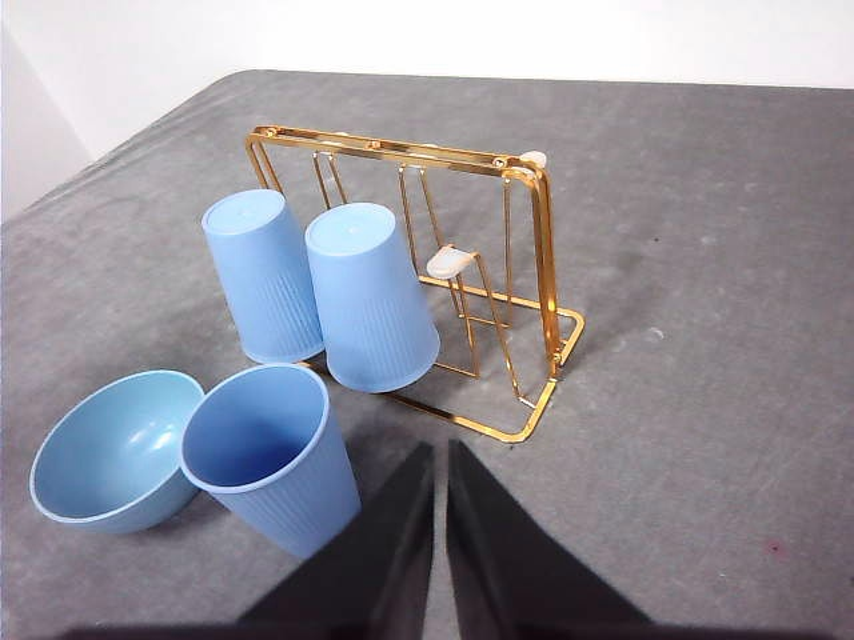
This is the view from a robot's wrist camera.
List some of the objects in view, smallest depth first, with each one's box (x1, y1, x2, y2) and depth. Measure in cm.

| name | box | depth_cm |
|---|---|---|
| gold wire cup rack | [246, 125, 584, 443] | 32.1 |
| blue plastic cup | [180, 364, 360, 557] | 37.3 |
| blue plastic cup | [306, 203, 440, 392] | 37.9 |
| blue plastic cup | [201, 189, 323, 363] | 38.8 |
| blue bowl | [29, 371, 204, 533] | 43.7 |

